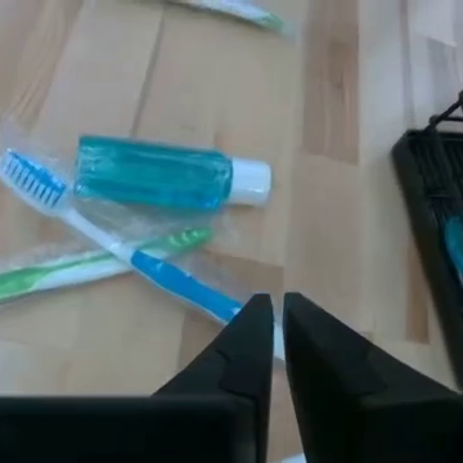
> is the teal tube narrow enough for a gripper opening of 7 cm? True or false?
True.
> Measured against the green brush at <22, 278>, does the blue brush at <125, 251> sit left or right in the frame?
Right.
> Relative to the blue brush at <125, 251>, how far left/right, up/down and forward/back is the teal tube at <166, 179>, using the camera's directions? Round it.
Right: 2 cm; up: 3 cm; forward: 1 cm.
> If the teal tube were slid to the green brush at <22, 278>, which way would it move in the image, down or up?
Down.
